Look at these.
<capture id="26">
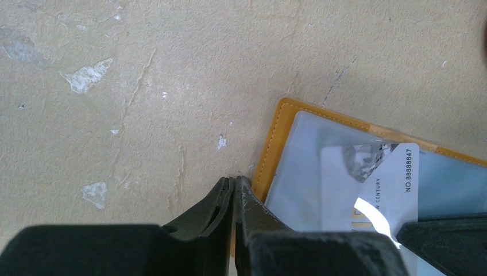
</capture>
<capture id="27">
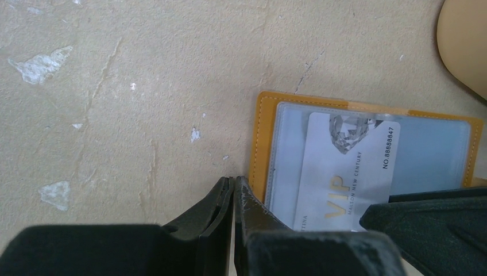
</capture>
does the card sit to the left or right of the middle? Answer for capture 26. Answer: right
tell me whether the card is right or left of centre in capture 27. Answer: right
